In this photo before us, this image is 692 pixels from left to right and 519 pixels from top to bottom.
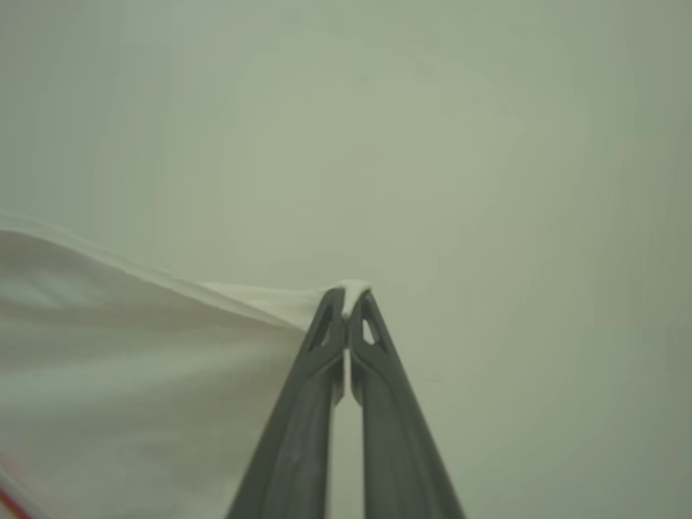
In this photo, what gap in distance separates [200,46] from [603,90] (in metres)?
0.39

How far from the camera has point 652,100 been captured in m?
0.31

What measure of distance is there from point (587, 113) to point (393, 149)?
17.8 cm

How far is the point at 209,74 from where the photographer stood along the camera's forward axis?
14.70 inches

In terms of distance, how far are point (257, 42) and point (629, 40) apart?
0.36m

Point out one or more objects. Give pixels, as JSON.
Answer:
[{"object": "garment", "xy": [75, 363]}]

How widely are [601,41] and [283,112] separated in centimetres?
30.6

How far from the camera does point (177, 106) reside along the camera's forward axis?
0.37 m

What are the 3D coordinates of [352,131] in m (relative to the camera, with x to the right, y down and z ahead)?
(0.007, -0.126, 0.361)

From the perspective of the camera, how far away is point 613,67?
0.32m

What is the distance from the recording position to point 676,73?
0.31 meters

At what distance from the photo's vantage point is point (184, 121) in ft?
1.21

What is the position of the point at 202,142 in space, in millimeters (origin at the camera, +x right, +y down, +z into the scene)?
(-142, -116, 368)

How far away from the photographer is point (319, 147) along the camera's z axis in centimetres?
36.5

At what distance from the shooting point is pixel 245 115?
366 mm
